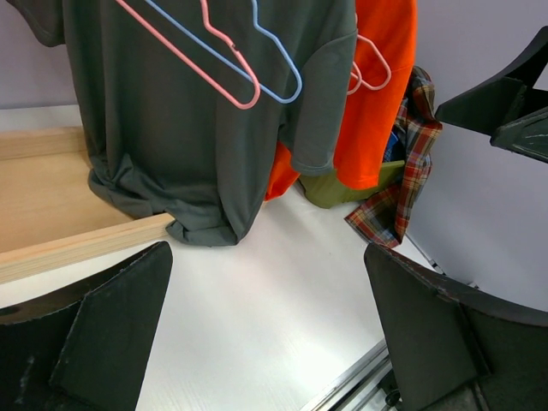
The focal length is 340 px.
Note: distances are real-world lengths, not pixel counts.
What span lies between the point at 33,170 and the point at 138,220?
0.691ft

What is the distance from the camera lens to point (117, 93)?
47.1cm

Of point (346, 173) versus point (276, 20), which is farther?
point (346, 173)

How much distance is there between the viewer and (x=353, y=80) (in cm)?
42.9

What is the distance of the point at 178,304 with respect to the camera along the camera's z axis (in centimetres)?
51.2

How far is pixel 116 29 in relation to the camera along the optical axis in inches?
15.87

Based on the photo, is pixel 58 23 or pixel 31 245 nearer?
pixel 58 23

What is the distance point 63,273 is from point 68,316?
0.484m

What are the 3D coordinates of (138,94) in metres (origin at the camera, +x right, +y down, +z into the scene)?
(-0.196, -0.163, 0.476)

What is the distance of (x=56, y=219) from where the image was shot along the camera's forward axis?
1.690 ft

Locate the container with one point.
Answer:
[340,189]

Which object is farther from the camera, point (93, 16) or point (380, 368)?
point (380, 368)

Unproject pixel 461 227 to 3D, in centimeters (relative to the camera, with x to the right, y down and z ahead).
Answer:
(44.6, 4.5, 79.1)

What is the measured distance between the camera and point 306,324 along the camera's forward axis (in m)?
0.571

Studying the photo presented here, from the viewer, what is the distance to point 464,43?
687mm

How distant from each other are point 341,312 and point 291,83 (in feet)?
1.387

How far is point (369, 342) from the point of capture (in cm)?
59.6

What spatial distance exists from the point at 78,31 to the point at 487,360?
0.525 m
